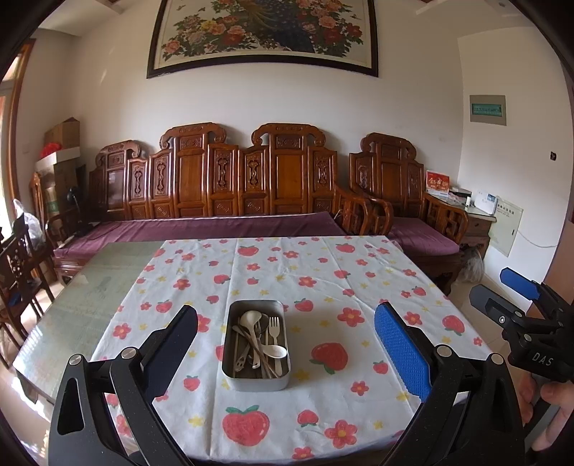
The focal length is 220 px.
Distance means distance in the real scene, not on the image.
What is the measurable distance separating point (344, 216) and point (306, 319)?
3.133 ft

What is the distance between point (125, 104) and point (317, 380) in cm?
212.7

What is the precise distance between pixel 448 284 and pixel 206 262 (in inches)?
60.46

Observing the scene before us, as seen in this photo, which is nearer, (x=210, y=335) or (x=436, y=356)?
(x=436, y=356)

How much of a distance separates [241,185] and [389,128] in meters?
1.26

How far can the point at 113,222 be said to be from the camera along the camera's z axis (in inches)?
54.04

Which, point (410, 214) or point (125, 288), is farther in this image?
point (410, 214)

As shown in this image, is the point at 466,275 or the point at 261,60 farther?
the point at 466,275

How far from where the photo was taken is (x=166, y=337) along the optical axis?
79 mm

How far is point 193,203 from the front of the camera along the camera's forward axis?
57.96 inches

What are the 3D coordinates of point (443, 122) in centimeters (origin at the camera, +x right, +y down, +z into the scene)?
(147.6, -114.5, 143.7)

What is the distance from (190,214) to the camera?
4.882ft

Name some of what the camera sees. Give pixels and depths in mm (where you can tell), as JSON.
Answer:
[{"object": "grey metal tray", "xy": [232, 376]}, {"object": "fork", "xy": [274, 328], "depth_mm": 480}, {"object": "white strawberry-print cloth", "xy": [323, 287], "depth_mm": 640}]

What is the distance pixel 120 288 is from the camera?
1.846 feet

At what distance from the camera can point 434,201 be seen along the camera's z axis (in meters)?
1.43

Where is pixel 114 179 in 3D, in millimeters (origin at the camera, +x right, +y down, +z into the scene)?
(-1416, -530, 1352)

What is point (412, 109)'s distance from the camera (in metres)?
1.40

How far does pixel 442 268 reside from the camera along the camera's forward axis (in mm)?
1162
